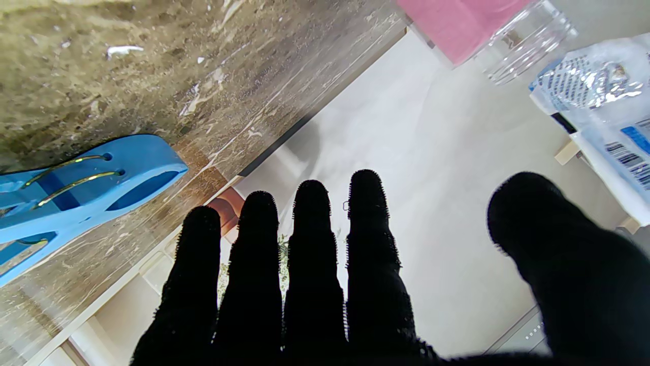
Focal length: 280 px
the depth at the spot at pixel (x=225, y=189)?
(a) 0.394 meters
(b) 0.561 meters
b
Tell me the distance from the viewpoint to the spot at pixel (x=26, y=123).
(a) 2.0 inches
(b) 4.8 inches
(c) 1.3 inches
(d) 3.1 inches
b
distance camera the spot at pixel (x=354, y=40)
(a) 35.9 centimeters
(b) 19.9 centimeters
a
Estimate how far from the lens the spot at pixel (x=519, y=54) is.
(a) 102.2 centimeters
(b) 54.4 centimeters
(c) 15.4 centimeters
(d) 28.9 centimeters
c
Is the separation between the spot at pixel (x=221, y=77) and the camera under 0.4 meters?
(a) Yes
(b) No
a
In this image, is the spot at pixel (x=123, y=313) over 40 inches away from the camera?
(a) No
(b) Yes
a
